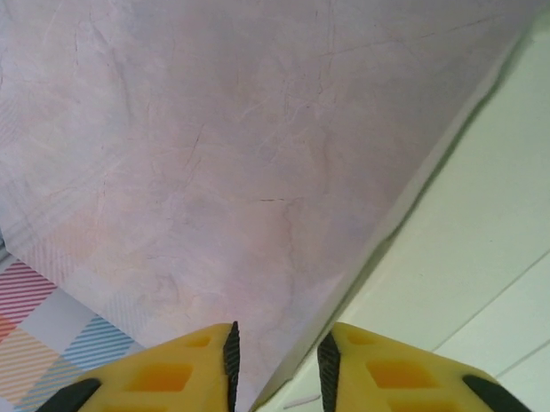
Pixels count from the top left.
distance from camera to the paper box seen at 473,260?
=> 16.6 centimetres
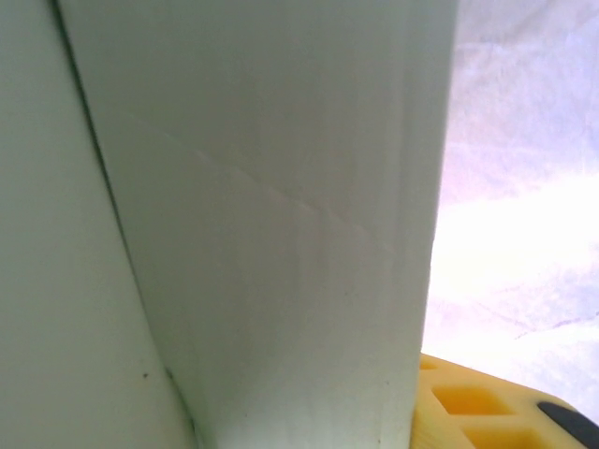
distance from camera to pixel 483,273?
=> 16.5 centimetres
